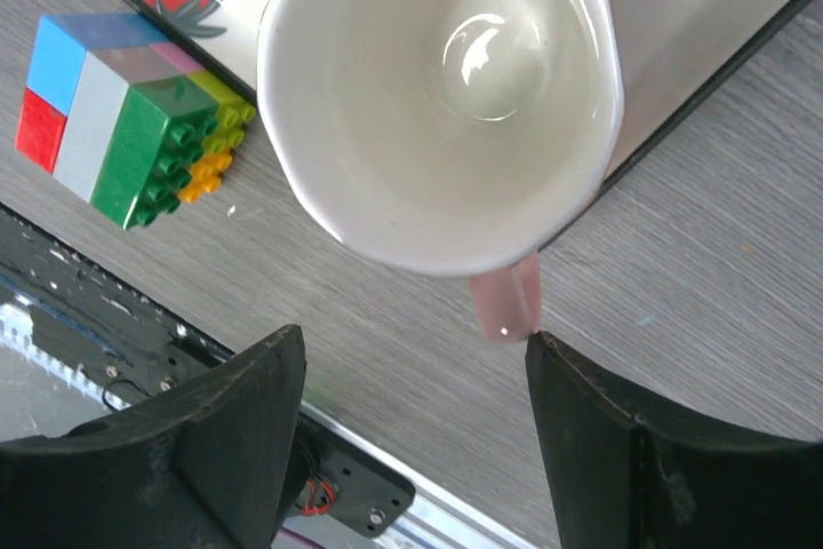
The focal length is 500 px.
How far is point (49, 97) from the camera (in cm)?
19.5
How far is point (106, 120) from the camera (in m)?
0.19
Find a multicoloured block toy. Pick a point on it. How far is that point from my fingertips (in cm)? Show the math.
Where the fingertips would meet: at (413, 340), depth: about 14.9 cm
Multicoloured block toy: at (132, 119), depth: about 19.1 cm
Ahead = object depth - fingertip depth = 19.1 - 14.9 = 4.2 cm
Right of the fingertips: about -11.1 cm
Down from the fingertips: about -8.1 cm
Total distance = sqrt(ahead^2 + right^2 + down^2) = sqrt(4.2^2 + (-11.1)^2 + (-8.1)^2) = 14.4 cm
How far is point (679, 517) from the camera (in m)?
0.06
